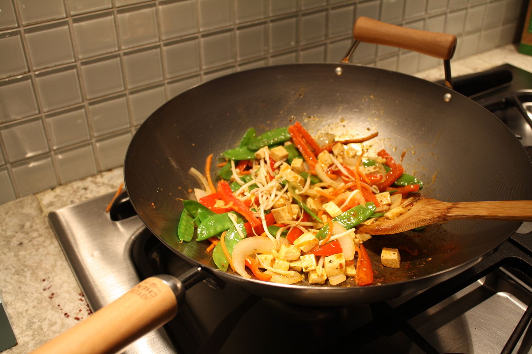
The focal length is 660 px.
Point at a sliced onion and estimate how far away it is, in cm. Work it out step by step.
Location: (249, 250)
Edge pixels: (233, 266), (267, 237)
Size in pixels = sqrt((267 - 233)^2 + (266 - 237)^2) = 45 px
Real size: about 3.9 cm
Distance from the camera = focal length * real size / size in pixels = 660 * 3.9 / 45 = 57.2 cm
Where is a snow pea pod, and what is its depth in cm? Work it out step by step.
Location: (350, 218)
Edge pixels: (316, 235), (374, 205)
Size in pixels = sqrt((374 - 316)^2 + (235 - 205)^2) = 65 px
Real size: about 6.1 cm
Distance from the camera = focal length * real size / size in pixels = 660 * 6.1 / 65 = 61.9 cm
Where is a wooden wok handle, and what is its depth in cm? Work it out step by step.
Location: (405, 38)
Edge pixels: (352, 28), (454, 48)
Size in pixels = sqrt((454 - 352)^2 + (48 - 28)^2) = 104 px
Real size: about 10.3 cm
Distance from the camera = focal length * real size / size in pixels = 660 * 10.3 / 104 = 65.4 cm
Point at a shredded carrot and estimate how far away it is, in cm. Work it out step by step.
Location: (208, 173)
Edge pixels: (207, 156), (211, 192)
Size in pixels = sqrt((211 - 207)^2 + (192 - 156)^2) = 36 px
Real size: about 3.7 cm
Distance from the camera = focal length * real size / size in pixels = 660 * 3.7 / 36 = 67.8 cm
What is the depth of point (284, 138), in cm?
69.3
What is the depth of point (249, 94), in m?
0.695
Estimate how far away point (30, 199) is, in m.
0.699
